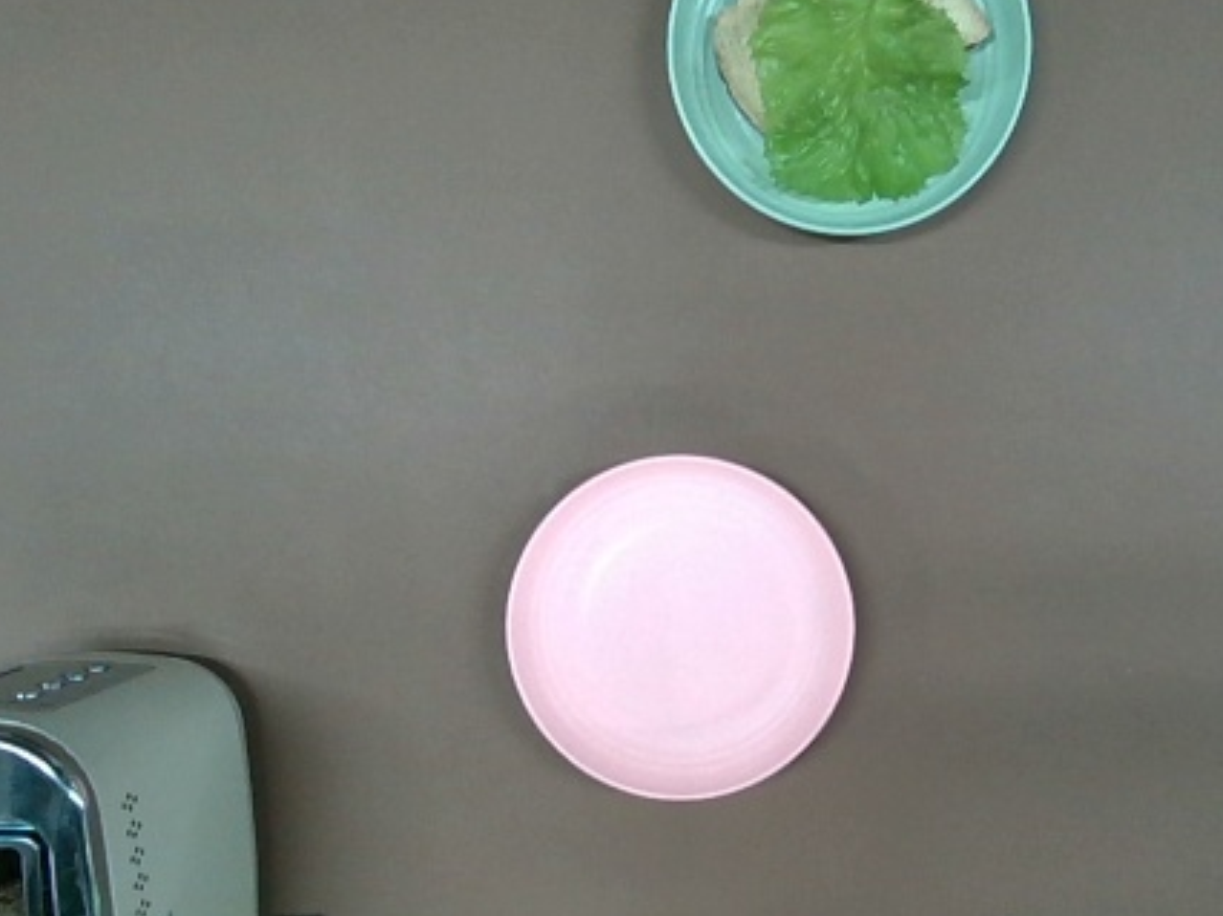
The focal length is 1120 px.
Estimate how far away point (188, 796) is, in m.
0.58
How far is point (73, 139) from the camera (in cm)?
63.0
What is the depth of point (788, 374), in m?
0.65
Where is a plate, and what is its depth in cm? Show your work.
Location: (681, 627)
Edges: (559, 749), (803, 505)
Size in pixels = √((803 - 559)² + (749 - 505)²) = 345 px
Physical size ≈ 20.2 cm
Depth = focal length · physical size / size in pixels = 1120 · 20.2 / 345 = 65.6 cm
